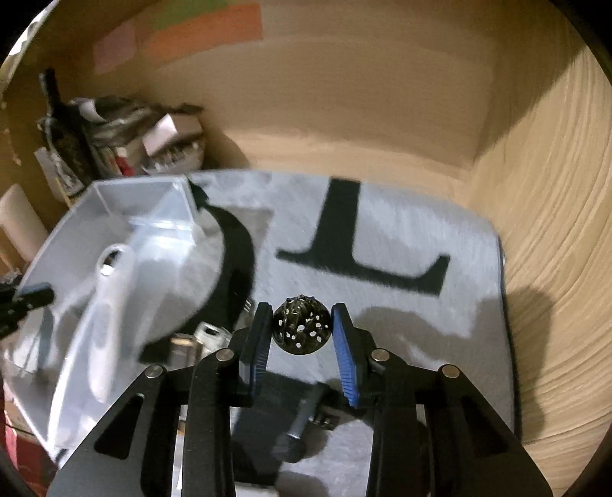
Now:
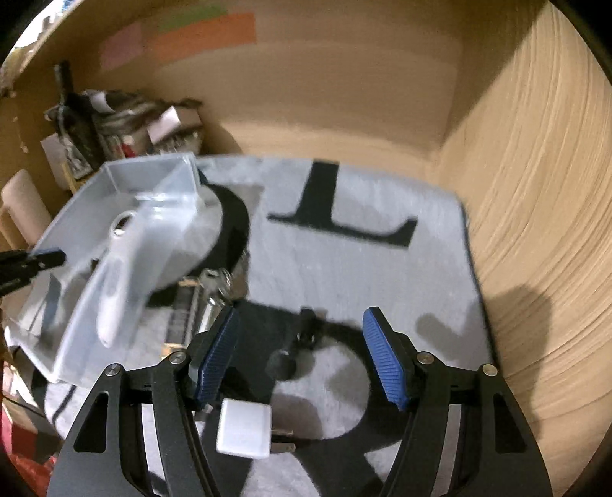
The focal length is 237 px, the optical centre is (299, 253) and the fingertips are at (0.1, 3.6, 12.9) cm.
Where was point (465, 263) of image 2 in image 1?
[499, 311]
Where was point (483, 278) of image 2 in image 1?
[516, 331]
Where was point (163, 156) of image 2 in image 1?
[154, 177]
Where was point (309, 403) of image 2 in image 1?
[319, 482]
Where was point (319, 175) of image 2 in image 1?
[338, 197]
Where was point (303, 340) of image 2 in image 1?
[316, 423]
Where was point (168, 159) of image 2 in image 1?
[158, 182]
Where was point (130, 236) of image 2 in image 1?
[118, 275]
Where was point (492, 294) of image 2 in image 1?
[524, 352]
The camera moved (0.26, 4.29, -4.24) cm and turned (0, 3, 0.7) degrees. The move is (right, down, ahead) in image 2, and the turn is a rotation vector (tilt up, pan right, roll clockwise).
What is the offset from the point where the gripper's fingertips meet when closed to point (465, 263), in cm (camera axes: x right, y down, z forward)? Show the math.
Match in image 1: (499, 311)
Lens distortion: too large to triangulate
Estimated depth ~ 21.5 cm
Right of the camera ~ 18.4 cm
Down from the camera ~ 1.1 cm
From the fingertips = (right, down, depth) - fingertips = (18.4, 1.1, 21.5) - (0.1, 3.6, 12.9) = (18.3, -2.5, 8.6) cm
Would the fingertips close on that exact spot? no
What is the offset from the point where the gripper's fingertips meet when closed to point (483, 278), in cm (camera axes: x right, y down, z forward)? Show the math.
Match in image 1: (516, 331)
Lens distortion: too large to triangulate
Estimated depth ~ 19.5 cm
Right of the camera ~ 19.6 cm
Down from the camera ~ 2.7 cm
From the fingertips = (right, down, depth) - fingertips = (19.6, 2.7, 19.5) - (0.1, 3.6, 12.9) = (19.5, -0.9, 6.6) cm
Would the fingertips close on that exact spot? no
